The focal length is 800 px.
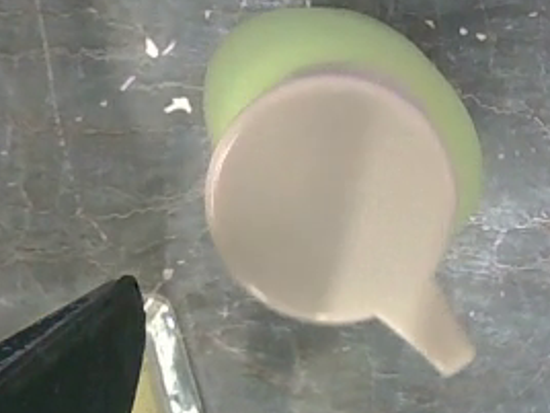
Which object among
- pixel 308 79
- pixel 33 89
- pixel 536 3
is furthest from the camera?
pixel 33 89

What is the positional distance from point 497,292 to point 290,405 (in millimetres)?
106

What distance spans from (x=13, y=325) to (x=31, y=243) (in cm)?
4.0

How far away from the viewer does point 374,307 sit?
0.154 metres

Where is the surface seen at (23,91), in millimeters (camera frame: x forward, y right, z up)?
(342, -101, 47)

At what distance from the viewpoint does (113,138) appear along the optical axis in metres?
0.342

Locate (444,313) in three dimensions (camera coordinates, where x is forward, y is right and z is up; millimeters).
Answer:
(154, 33, -21)

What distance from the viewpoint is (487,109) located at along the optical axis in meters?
0.319

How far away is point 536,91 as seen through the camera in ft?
1.033

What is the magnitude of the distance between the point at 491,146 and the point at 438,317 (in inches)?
7.25

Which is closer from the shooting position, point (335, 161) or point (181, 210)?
point (335, 161)

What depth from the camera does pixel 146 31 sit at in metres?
0.329

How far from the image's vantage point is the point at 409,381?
35.3cm

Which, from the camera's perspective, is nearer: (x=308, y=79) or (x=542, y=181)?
(x=308, y=79)

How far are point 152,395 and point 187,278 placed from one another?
0.183ft

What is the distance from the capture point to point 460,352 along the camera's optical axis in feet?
0.510

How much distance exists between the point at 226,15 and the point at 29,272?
0.140 m

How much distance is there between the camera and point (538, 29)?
309 mm

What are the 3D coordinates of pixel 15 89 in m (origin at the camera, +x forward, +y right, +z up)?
(0.342, -0.104, 0.048)

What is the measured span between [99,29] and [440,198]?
0.724ft

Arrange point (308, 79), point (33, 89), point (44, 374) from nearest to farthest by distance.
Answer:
point (44, 374) < point (308, 79) < point (33, 89)

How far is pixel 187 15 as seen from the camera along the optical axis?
326 millimetres

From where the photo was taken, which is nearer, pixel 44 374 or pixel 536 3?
pixel 44 374
